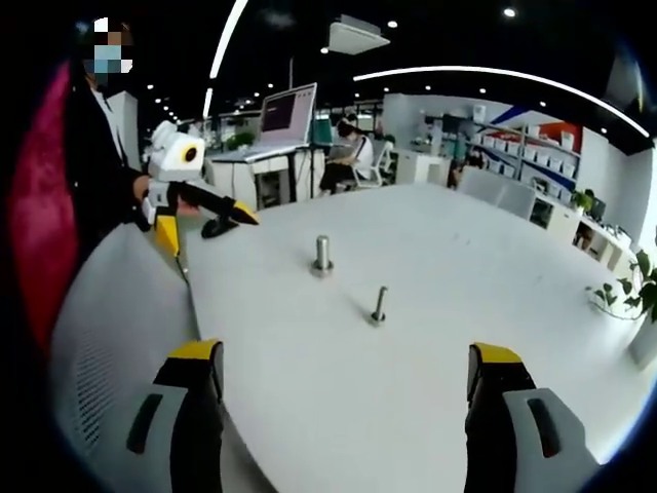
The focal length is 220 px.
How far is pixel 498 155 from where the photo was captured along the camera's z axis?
10.945ft

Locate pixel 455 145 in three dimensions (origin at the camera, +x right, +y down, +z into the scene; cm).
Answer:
(219.1, -196.3, 327.3)

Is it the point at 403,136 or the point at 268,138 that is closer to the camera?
the point at 268,138

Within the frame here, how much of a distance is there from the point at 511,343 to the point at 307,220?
0.533 metres

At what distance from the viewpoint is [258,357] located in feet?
0.726

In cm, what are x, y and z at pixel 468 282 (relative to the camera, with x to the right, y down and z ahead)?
(24.6, 6.0, 35.3)

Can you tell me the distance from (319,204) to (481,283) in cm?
51.7

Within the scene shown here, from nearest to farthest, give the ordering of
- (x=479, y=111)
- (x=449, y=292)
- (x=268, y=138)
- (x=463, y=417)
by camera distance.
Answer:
1. (x=463, y=417)
2. (x=449, y=292)
3. (x=268, y=138)
4. (x=479, y=111)

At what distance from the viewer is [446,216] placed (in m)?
0.661

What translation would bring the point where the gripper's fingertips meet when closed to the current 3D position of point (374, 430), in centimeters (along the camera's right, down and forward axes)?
(3.1, 10.9, 2.6)

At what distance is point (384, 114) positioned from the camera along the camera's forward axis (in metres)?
4.214

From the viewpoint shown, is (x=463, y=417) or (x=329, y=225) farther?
(x=329, y=225)

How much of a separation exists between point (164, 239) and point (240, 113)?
5040mm

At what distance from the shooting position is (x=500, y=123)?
304.0cm

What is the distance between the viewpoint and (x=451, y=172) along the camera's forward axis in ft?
11.299

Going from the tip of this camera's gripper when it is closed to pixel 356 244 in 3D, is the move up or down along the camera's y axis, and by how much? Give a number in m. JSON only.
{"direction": "up", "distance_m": 0.074}

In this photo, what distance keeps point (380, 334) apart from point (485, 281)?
0.849 feet

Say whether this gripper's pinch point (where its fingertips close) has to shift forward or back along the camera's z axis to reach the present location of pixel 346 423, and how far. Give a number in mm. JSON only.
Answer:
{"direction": "forward", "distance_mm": 34}

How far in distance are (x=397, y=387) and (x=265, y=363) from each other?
150mm

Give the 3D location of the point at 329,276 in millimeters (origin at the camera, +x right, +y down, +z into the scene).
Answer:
(-14, 44, 364)

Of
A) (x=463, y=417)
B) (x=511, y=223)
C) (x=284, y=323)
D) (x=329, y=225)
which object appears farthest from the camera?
(x=511, y=223)

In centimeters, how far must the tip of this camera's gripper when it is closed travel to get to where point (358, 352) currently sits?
12.7

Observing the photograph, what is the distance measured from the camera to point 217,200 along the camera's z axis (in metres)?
0.285

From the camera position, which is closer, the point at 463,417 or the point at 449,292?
the point at 463,417

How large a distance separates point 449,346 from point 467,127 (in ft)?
14.365

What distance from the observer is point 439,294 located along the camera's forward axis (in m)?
0.328

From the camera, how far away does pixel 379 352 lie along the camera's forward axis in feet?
0.772
